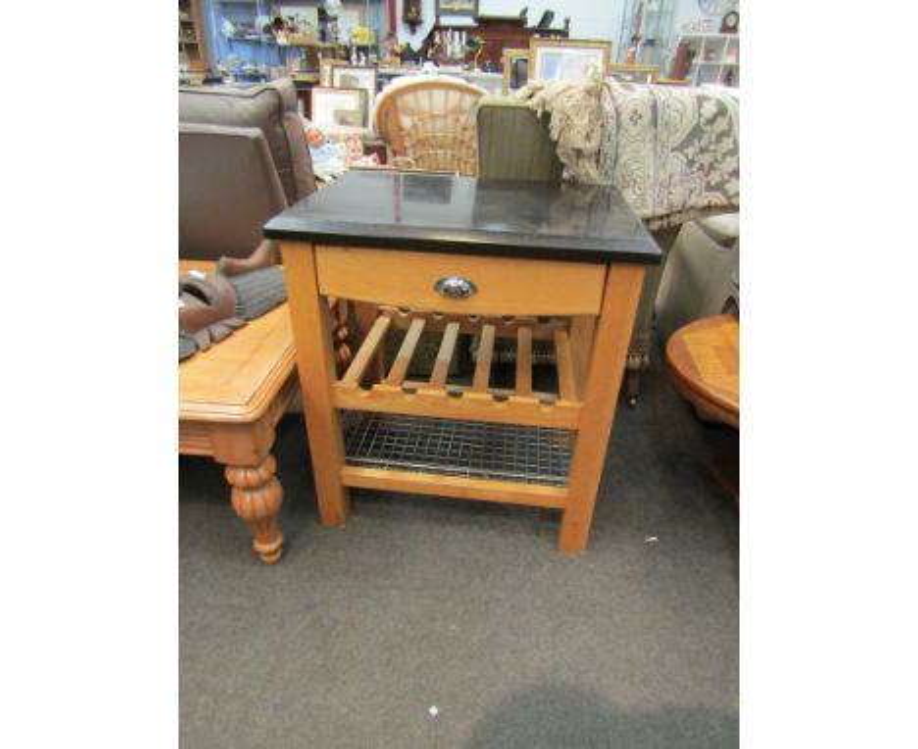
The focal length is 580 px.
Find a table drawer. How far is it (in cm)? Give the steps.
Pixel: (463, 269)
Endpoints: (318, 271), (601, 293)
Span in the image = √((601 - 318)² + (293 - 271)²) = 284 px
Physical span ≈ 55.5 cm
Distance = focal length · physical span / span in the image = 580 · 55.5 / 284 = 113.3 cm
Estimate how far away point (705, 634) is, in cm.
132.9
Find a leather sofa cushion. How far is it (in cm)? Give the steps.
Pixel: (224, 191)
Endpoints: (218, 257), (228, 128)
Span in the image = √((228 - 218)² + (257 - 128)²) = 129 px
Physical span ≈ 35.2 cm
Distance = focal length · physical span / span in the image = 580 · 35.2 / 129 = 158.3 cm
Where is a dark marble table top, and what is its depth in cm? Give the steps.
Pixel: (469, 218)
Endpoints: (273, 218), (646, 230)
Span in the image = √((646 - 273)² + (230 - 218)²) = 373 px
Physical span ≈ 75.5 cm
Distance = focal length · physical span / span in the image = 580 · 75.5 / 373 = 117.4 cm
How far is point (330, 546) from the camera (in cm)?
150.2
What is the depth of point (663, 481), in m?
1.744
